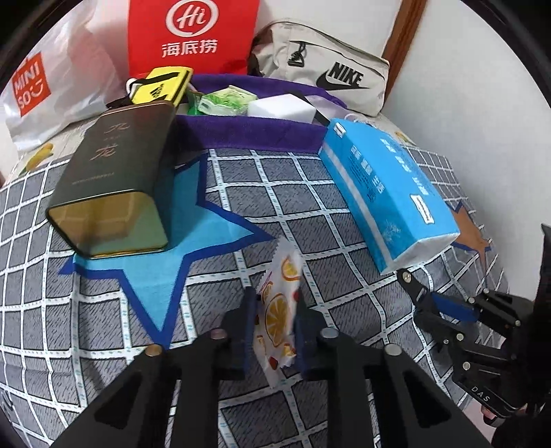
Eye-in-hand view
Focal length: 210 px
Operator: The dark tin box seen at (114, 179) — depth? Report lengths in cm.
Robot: 8.5 cm
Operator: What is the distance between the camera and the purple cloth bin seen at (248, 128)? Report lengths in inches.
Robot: 7.5 in
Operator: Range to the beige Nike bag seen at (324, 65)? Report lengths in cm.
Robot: 30.5 cm
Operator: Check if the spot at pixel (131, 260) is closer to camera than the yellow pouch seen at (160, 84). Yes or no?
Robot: yes
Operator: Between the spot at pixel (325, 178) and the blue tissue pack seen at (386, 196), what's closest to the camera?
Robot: the blue tissue pack seen at (386, 196)
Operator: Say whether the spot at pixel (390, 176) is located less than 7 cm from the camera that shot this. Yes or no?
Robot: no
